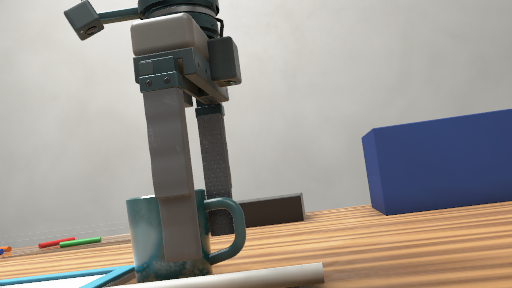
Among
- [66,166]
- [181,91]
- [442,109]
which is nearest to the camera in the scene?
[181,91]

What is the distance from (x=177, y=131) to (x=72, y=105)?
1.949 meters

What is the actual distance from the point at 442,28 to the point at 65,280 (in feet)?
5.982

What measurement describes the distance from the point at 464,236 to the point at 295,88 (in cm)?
152.3

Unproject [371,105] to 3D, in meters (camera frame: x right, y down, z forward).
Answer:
(0.478, -0.159, 1.930)

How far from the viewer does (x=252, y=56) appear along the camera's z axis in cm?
200.8

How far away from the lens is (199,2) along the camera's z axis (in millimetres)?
384

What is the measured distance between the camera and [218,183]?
45.9cm

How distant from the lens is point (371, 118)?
1926 millimetres

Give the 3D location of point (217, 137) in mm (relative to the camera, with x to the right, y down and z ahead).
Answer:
(-38, -6, 462)

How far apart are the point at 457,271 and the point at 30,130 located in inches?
83.89

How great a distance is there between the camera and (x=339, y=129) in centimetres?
194.0

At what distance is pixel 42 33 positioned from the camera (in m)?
2.141

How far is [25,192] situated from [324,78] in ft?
4.664

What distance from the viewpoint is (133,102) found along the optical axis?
6.769 ft

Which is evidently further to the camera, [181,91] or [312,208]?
[312,208]

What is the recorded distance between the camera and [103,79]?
208.8 centimetres

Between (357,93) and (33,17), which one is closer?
(357,93)

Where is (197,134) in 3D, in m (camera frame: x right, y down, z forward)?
(-0.253, -0.041, 2.017)

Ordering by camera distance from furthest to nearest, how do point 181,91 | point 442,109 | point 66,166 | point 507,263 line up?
point 66,166
point 442,109
point 507,263
point 181,91

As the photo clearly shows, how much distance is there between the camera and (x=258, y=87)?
1.996 meters

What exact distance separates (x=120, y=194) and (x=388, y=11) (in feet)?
4.547

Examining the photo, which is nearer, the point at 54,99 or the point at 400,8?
the point at 400,8
